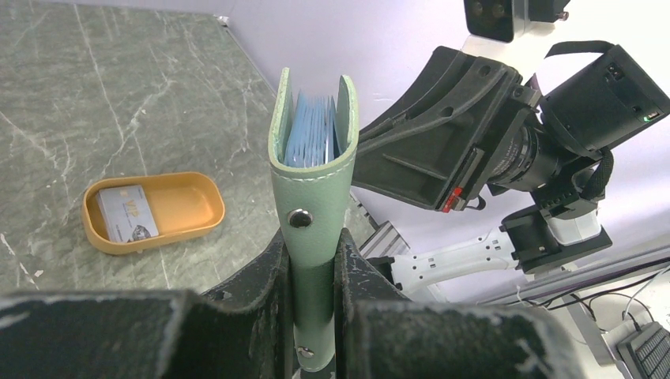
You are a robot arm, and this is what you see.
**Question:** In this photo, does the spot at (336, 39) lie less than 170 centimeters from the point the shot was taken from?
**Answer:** Yes

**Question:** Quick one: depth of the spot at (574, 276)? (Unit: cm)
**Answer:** ~68.6 centimeters

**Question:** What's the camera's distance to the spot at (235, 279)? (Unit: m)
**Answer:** ~0.086 meters

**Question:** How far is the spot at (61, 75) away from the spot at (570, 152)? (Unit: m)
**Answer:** ~0.711 meters

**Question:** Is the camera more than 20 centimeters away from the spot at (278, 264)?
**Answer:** No

